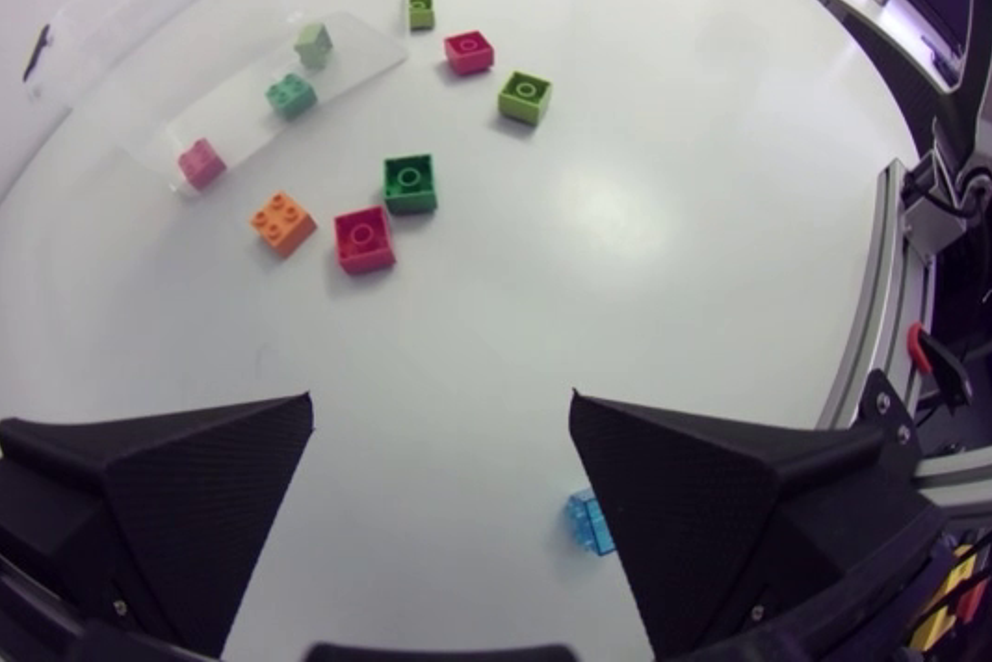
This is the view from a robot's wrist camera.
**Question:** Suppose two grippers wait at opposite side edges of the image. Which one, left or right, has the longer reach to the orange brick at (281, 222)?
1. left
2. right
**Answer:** 2.

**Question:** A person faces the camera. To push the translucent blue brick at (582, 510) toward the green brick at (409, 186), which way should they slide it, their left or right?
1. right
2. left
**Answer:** 1.

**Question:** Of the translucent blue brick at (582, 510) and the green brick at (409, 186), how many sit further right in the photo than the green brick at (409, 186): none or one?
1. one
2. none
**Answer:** 1.

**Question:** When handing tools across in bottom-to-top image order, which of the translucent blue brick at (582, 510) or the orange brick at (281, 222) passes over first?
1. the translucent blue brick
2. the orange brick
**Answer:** 1.

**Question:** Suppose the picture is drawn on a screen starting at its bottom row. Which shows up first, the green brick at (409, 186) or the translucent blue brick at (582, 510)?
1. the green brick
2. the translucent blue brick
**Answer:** 2.

